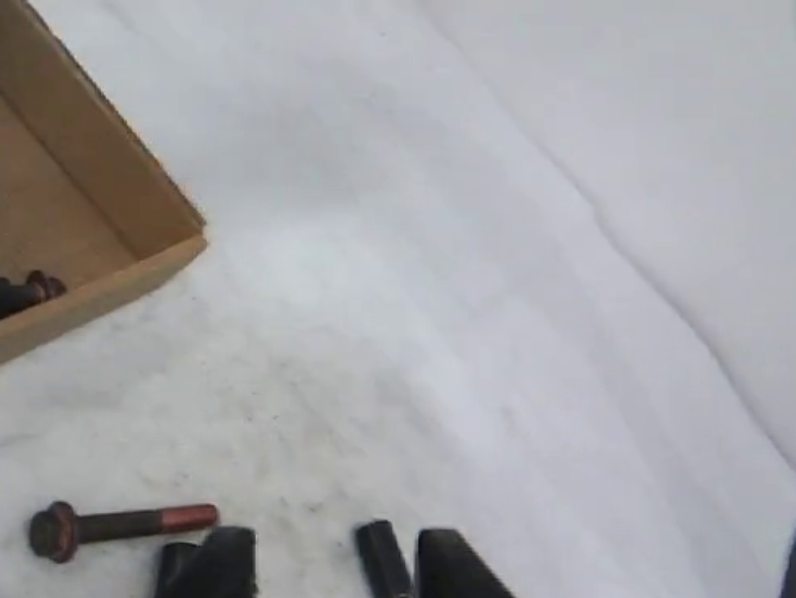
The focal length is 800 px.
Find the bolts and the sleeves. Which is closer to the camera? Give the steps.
Bolts: pixel (121, 525), depth ≈ 28.2 cm
Sleeves: pixel (380, 562), depth ≈ 34.5 cm
Compare the depths: 28.2 < 34.5
Closer to the camera: bolts
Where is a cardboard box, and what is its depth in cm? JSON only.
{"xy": [46, 312], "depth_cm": 27.3}
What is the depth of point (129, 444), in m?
0.314
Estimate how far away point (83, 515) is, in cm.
27.6
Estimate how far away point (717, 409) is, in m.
0.687
